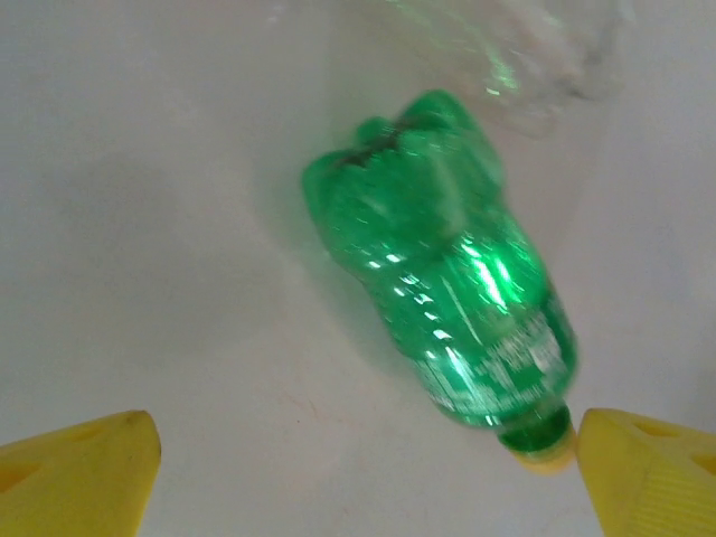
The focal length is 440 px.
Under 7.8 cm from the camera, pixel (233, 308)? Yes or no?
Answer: no
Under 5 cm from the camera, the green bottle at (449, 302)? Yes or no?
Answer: no
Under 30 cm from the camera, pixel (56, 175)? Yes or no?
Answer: yes
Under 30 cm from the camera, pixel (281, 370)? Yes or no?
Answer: yes
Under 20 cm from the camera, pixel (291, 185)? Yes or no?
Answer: yes
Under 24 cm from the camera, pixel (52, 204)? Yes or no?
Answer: yes
